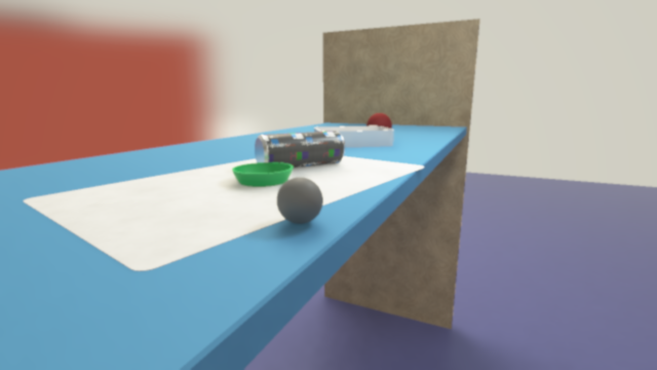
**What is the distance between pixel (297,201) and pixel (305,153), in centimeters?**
25

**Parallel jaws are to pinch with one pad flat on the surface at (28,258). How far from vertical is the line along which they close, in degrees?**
0

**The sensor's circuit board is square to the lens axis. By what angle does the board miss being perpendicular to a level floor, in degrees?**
14

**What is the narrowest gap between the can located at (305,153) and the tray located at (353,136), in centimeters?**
16

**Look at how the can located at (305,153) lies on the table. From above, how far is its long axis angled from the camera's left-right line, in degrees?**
29

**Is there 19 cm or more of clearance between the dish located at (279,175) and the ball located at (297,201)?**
nope

